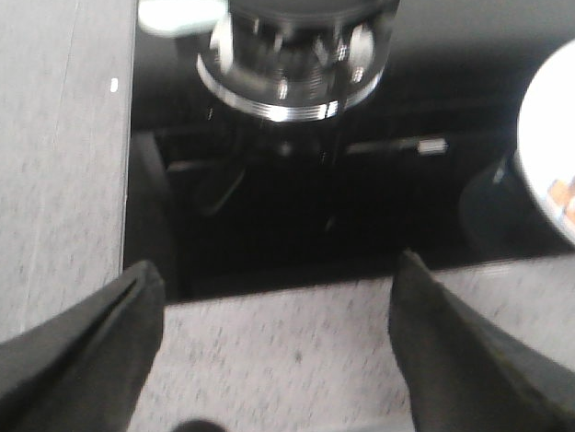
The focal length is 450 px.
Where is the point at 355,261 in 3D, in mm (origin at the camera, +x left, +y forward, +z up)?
(-47, 314, -31)

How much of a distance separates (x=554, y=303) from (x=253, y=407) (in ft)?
0.677

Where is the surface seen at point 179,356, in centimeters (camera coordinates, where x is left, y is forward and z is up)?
(6.6, 28.1, -8.5)

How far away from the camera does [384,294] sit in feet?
1.002

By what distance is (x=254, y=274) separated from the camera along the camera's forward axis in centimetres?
30.7

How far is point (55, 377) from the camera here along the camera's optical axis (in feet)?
0.226

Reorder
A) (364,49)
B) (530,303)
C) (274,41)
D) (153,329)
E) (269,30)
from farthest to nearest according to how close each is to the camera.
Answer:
1. (364,49)
2. (274,41)
3. (269,30)
4. (530,303)
5. (153,329)

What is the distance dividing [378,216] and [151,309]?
24.9cm

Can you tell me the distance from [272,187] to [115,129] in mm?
145

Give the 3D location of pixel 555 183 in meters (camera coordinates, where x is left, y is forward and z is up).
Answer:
(-0.170, 0.287, 0.021)

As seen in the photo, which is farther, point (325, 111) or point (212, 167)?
point (325, 111)

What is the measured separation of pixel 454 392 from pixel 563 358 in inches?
9.76

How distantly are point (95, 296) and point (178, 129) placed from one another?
0.299m

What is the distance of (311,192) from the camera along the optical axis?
0.342 m

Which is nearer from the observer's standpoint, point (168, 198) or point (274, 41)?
point (168, 198)

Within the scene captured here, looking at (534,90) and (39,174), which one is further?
(39,174)

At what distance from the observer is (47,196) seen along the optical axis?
1.117 feet

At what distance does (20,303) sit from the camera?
29.9 centimetres

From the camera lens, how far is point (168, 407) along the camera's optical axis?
0.875 ft

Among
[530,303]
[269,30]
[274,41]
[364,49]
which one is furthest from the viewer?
[364,49]

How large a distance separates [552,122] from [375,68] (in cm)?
15.5

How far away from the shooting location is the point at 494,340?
0.262ft

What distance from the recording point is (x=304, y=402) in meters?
0.270
